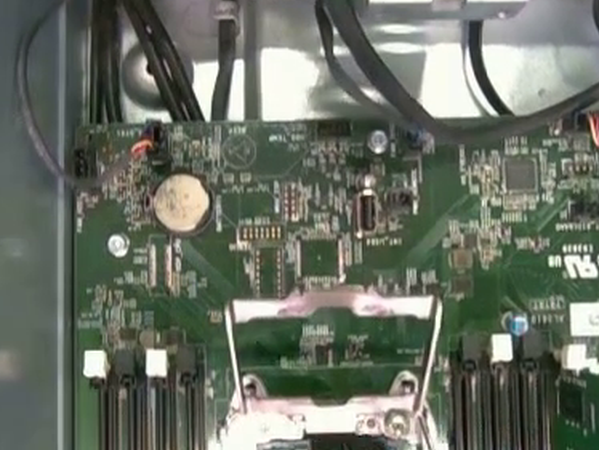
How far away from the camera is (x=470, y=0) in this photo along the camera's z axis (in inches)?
5.96

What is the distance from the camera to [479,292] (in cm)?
22.8

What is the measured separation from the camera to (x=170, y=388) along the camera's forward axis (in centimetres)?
22.3

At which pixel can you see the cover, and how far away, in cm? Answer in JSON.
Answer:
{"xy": [335, 306], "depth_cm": 22.2}

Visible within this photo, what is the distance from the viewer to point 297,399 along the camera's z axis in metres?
0.212

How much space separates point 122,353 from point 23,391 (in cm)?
3.2

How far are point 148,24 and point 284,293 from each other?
0.114 m

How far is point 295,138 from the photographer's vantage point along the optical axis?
23.2 centimetres

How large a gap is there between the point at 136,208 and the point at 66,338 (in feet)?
0.170

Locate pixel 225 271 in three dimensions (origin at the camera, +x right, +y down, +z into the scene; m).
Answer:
(-0.027, 0.017, 0.229)

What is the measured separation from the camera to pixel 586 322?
227 mm

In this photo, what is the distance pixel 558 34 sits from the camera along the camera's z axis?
0.811ft

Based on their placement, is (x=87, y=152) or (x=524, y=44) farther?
(x=524, y=44)

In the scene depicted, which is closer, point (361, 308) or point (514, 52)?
point (361, 308)

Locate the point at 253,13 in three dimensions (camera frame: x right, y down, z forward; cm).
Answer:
(-1.8, -8.3, 24.9)

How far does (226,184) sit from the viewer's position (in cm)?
23.1

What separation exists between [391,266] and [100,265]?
0.105 m

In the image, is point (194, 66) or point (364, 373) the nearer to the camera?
point (364, 373)
